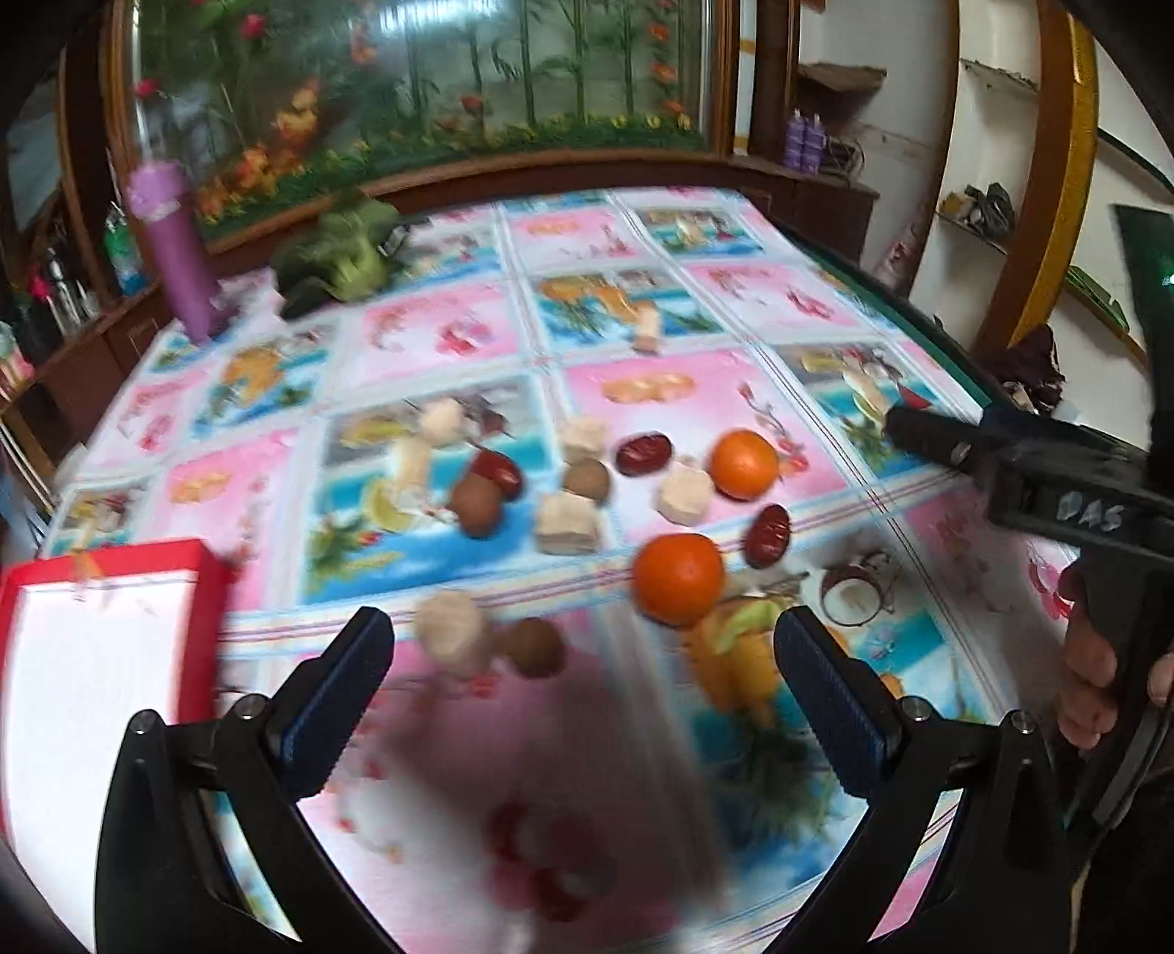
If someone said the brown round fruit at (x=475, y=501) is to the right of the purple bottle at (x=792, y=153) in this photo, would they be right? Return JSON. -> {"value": "no"}
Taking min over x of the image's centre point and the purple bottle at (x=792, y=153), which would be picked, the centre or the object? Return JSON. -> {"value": "the centre"}
